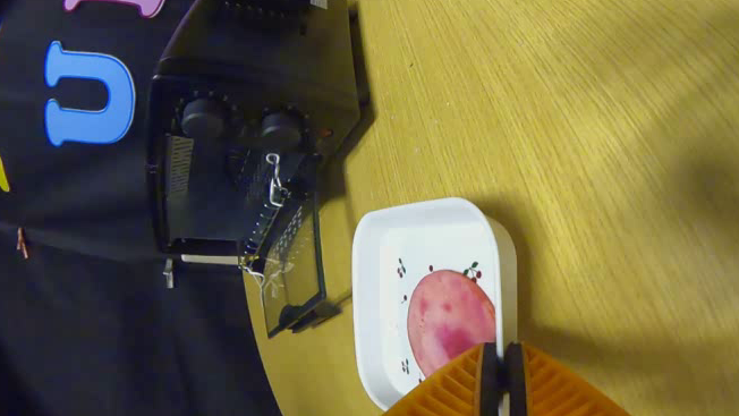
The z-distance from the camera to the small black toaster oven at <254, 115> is 10.7 in.
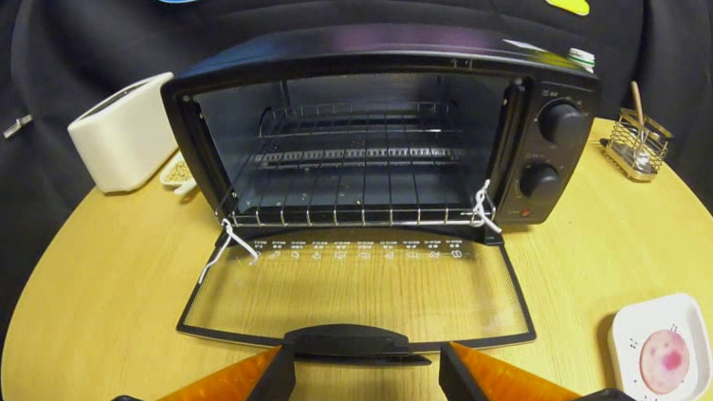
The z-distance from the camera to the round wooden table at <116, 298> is 10.1 in.
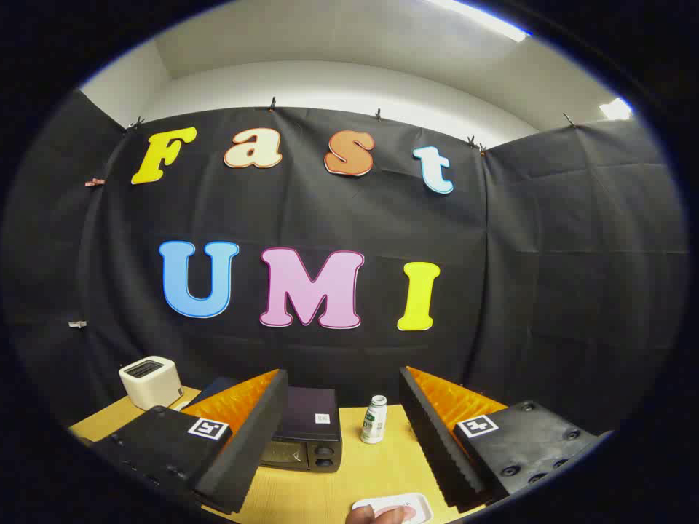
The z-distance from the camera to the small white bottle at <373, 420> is 17.9 in.
